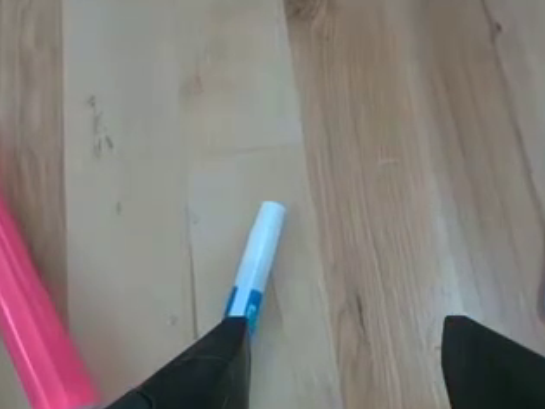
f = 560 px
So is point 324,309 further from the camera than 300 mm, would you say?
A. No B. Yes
A. No
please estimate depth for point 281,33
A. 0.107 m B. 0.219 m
B. 0.219 m
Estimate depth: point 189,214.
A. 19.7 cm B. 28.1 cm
A. 19.7 cm
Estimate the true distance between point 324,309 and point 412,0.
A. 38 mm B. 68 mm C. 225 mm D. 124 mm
D. 124 mm
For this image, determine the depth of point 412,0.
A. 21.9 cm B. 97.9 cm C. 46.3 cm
A. 21.9 cm
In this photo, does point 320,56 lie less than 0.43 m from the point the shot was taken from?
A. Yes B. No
A. Yes
